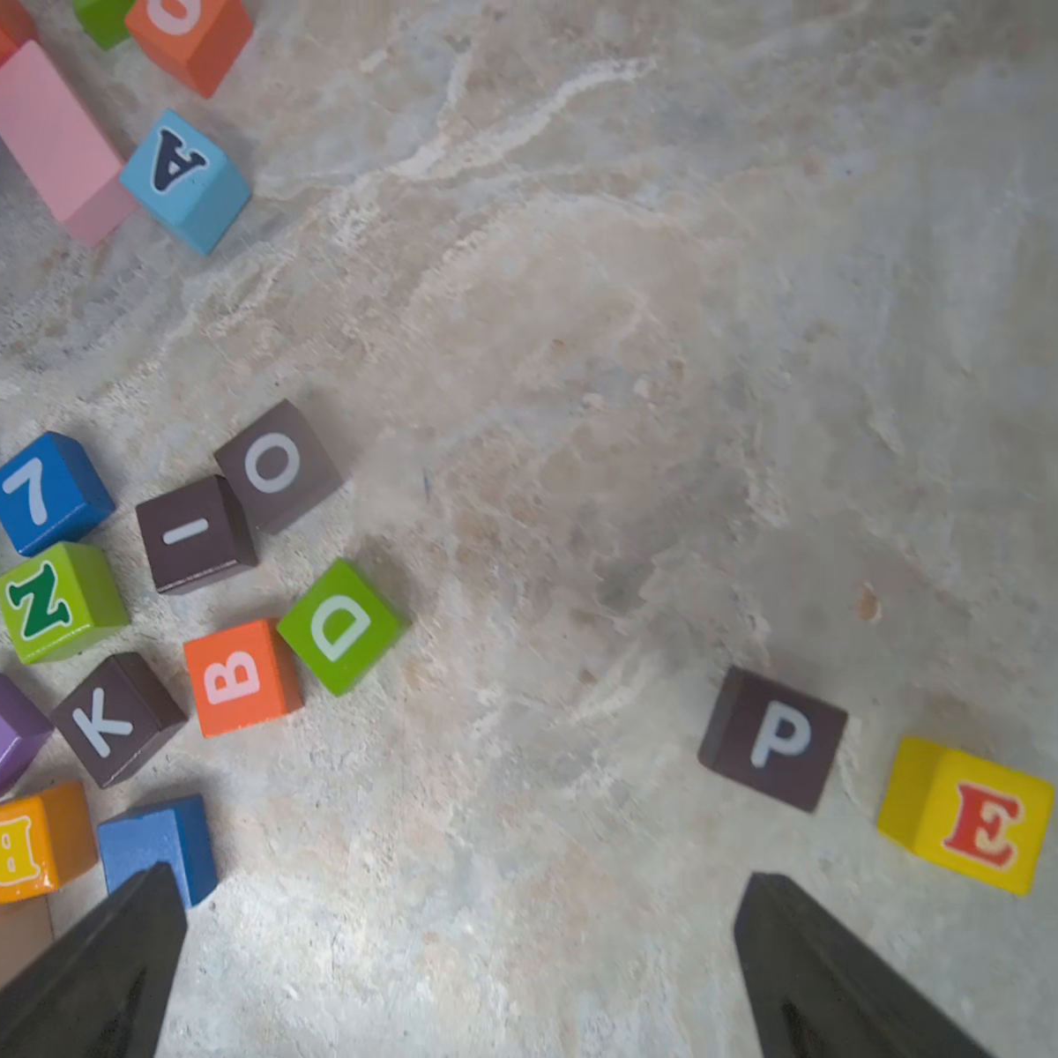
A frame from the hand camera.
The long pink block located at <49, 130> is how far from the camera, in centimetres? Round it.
21 cm.
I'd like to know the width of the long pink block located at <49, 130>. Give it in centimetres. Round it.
3 cm.
